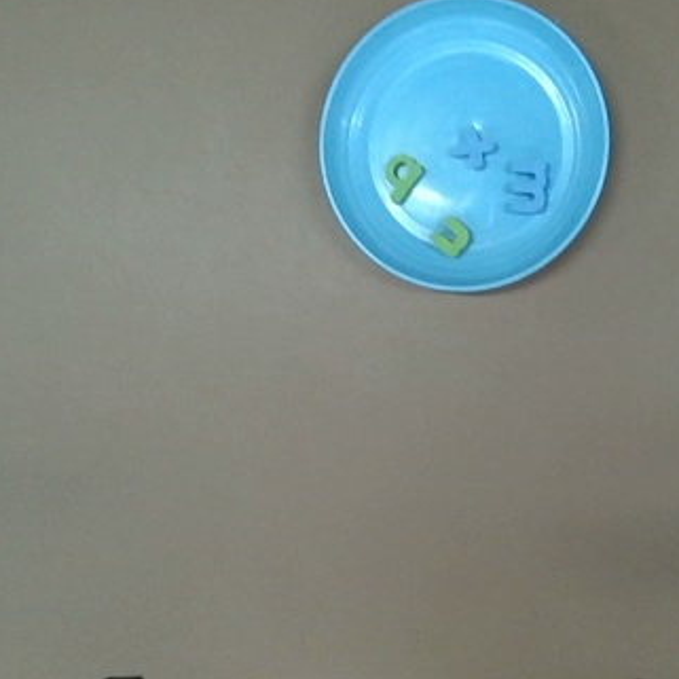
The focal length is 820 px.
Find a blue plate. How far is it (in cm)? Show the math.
Pixel: (413, 79)
Edges: (318, 143), (610, 143)
Apparent size = 610 - 318 = 292 px
Real size ≈ 20.1 cm
Depth = focal length * real size / apparent size = 820 * 20.1 / 292 = 56.4 cm
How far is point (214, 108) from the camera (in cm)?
59.7
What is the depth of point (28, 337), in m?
0.631
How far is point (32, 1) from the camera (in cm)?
59.8
